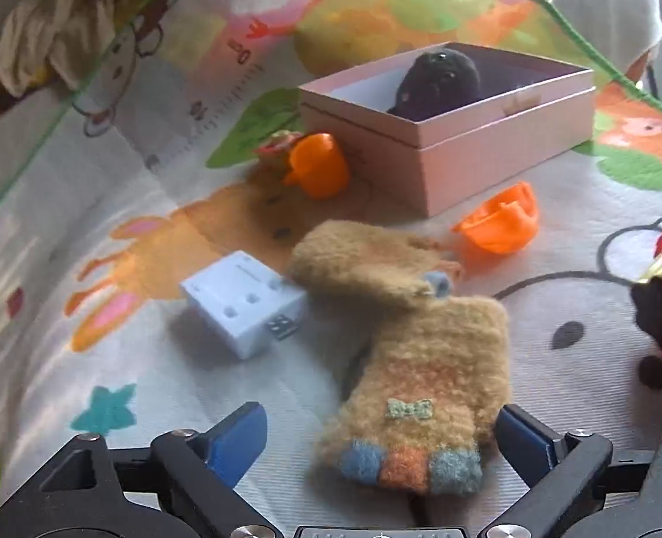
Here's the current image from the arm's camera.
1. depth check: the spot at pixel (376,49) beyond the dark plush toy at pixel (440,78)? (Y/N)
Y
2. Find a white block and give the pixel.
(243,302)
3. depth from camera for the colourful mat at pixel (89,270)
It's roughly 348 mm from the lens.
